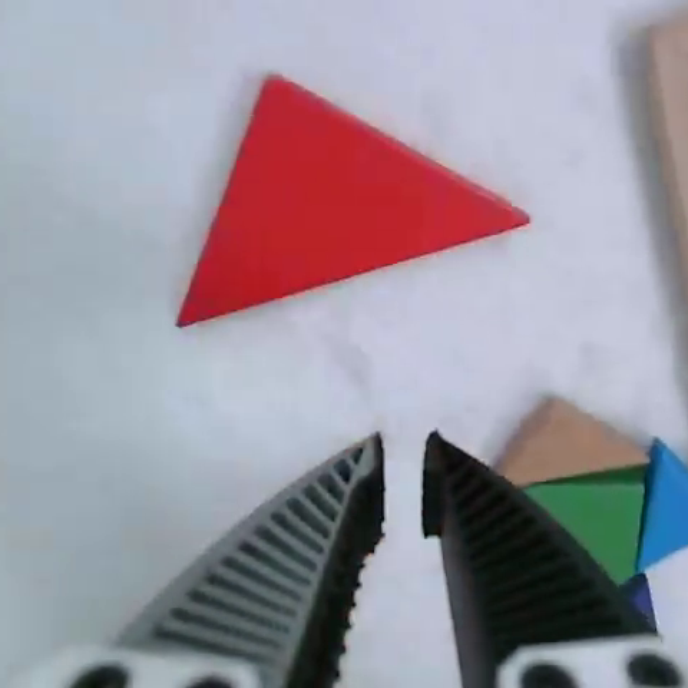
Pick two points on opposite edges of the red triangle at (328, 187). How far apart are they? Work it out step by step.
Physical size: about 4.8 cm
Edges: (298, 84), (354, 275)
Size in the image = sqrt((354 - 298)^2 + (275 - 84)^2) = 199 px
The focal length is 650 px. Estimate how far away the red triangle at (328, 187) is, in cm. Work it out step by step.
Distance from the camera = focal length * physical size / size in the image = 650 * 4.8 / 199 = 15.7 cm
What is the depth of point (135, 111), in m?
0.150
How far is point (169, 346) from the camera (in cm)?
17.8
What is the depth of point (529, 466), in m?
0.198
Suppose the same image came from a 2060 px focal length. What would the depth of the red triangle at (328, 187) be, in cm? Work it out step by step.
Distance from the camera = focal length * physical size / size in the image = 2060 * 4.8 / 199 = 49.7 cm
